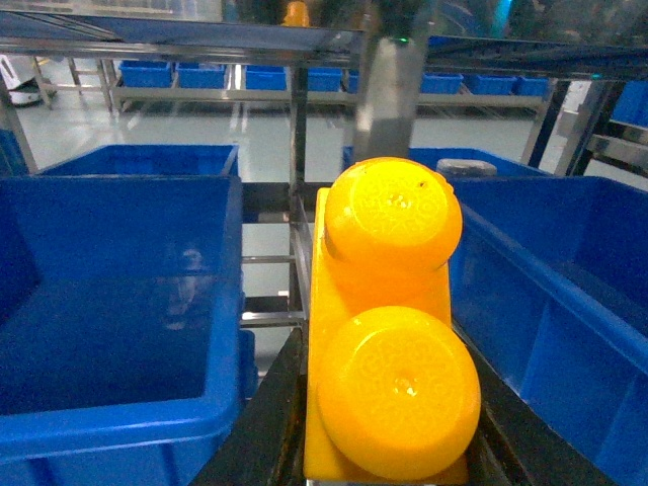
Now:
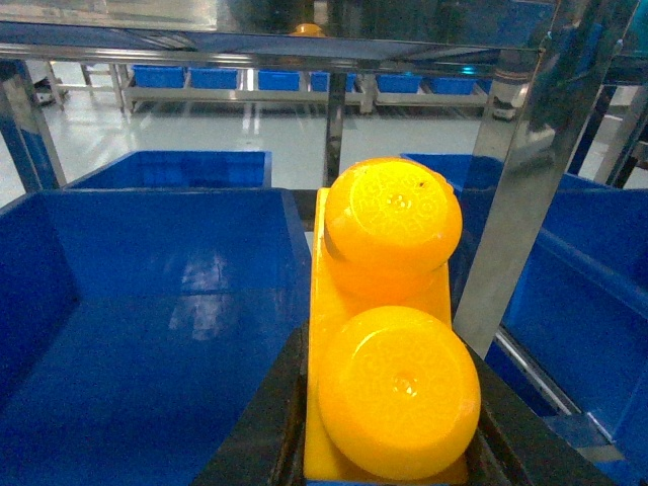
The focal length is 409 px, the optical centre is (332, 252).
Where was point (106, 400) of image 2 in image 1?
[56, 369]
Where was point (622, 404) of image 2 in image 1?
[526, 366]
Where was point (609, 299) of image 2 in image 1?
[514, 270]
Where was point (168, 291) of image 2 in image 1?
[127, 273]
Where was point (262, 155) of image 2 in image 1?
[230, 148]
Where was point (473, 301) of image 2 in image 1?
hidden
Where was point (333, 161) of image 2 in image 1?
[299, 154]
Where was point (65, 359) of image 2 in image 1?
[21, 334]
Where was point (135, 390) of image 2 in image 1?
[84, 360]
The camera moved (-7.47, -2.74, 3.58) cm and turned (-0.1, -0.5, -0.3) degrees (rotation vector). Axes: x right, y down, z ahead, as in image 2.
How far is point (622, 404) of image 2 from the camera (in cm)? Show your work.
In image 1: (526, 366)
Lens distortion: small
Corrected for the turn = (526, 366) rotated by (0.1, 0.5, 0.3) degrees = (530, 367)
Shift in x = 530 - 622 = -92 px
Pixels from centre = 530 - 332 = 198 px
Depth = (focal length · move right - pixels from centre · move ahead) / shift = (409 · (-7.47) - 198 · 3.58) / (-92) = (-3055.23 - 708.84) / (-92) = -3764.07 / (-92) = 40.9 cm
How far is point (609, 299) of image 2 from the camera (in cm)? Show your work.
In image 1: (514, 270)
Lens distortion: small
Corrected for the turn = (514, 270) rotated by (0.1, 0.5, 0.3) degrees = (518, 270)
Shift in x = 518 - 609 = -91 px
Pixels from centre = 518 - 332 = 186 px
Depth = (focal length · move right - pixels from centre · move ahead) / shift = (409 · (-7.47) - 186 · 3.58) / (-91) = (-3055.23 - 665.88) / (-91) = -3721.11 / (-91) = 40.9 cm
